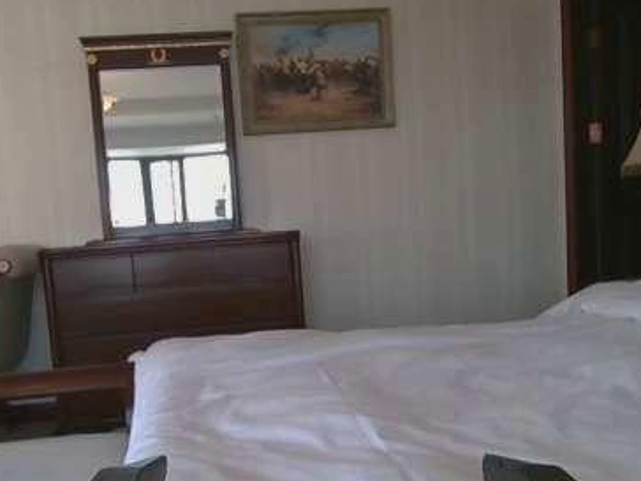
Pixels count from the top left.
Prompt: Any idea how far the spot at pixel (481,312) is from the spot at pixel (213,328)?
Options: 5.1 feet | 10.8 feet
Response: 5.1 feet

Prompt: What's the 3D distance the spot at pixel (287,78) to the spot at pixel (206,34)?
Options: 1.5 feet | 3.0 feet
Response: 1.5 feet

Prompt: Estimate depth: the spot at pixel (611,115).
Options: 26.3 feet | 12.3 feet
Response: 12.3 feet

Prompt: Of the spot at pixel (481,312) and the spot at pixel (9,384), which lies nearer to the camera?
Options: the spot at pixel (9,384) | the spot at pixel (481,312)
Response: the spot at pixel (9,384)

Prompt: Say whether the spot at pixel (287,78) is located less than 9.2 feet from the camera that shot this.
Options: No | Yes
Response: No

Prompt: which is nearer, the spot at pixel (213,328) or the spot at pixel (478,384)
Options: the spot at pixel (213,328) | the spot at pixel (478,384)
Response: the spot at pixel (478,384)

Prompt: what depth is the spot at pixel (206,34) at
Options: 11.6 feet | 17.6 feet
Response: 11.6 feet

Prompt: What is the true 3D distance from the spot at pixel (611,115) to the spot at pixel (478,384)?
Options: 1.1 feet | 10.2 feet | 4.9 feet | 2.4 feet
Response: 10.2 feet

